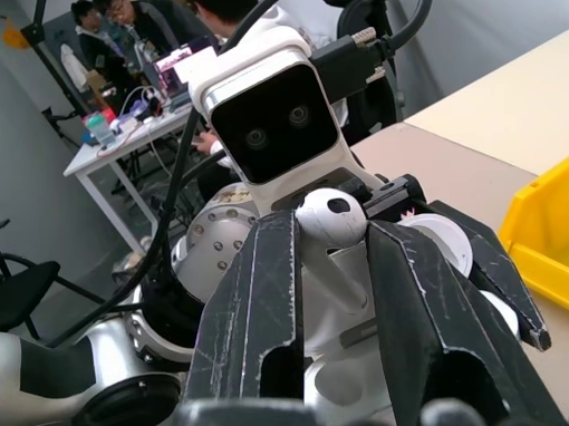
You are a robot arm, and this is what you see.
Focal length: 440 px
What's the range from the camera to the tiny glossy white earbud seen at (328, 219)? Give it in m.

0.097

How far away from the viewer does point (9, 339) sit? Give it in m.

0.278

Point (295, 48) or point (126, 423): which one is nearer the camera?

point (295, 48)

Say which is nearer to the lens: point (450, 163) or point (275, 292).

point (275, 292)

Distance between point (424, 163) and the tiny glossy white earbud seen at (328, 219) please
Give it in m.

0.542

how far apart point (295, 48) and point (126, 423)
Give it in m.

0.260

